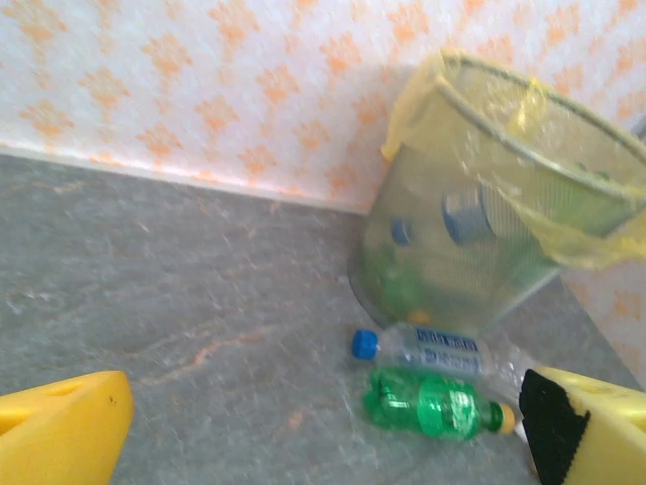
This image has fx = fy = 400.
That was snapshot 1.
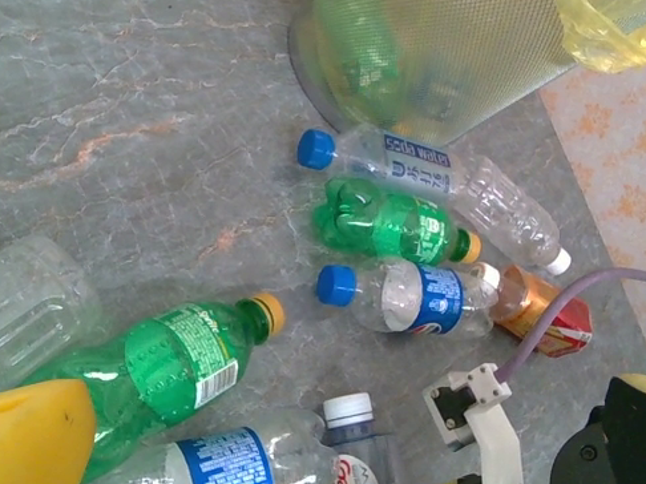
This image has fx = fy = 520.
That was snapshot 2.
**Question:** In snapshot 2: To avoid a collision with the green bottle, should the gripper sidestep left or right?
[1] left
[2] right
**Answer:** 2

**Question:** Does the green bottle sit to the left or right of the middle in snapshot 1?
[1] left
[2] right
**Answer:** 2

